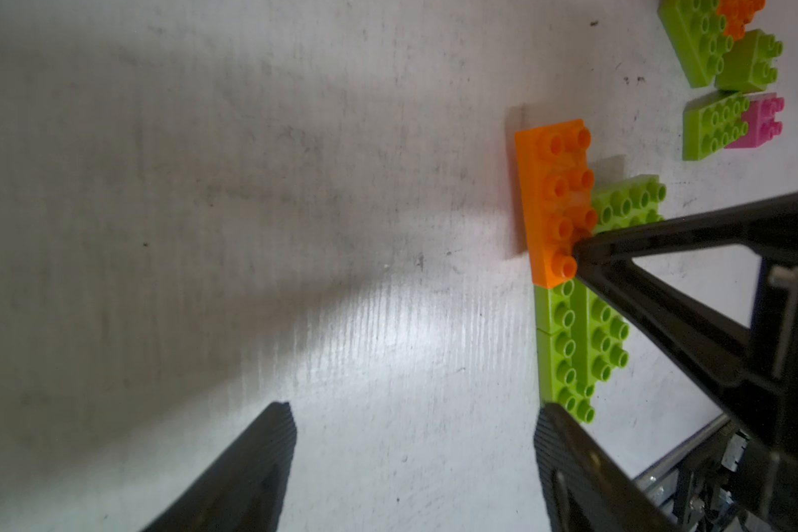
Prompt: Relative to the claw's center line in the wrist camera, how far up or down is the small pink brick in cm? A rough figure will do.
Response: 4 centimeters up.

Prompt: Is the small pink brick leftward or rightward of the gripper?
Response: Right.

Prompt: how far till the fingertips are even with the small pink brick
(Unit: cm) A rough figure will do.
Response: Roughly 18 centimeters.

